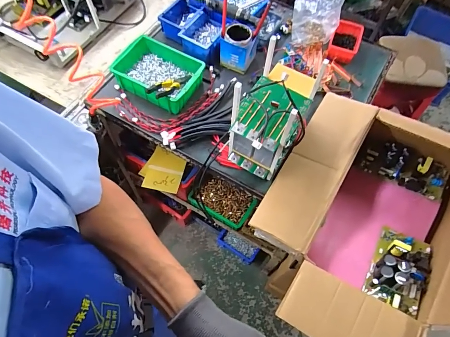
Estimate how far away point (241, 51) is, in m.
0.94
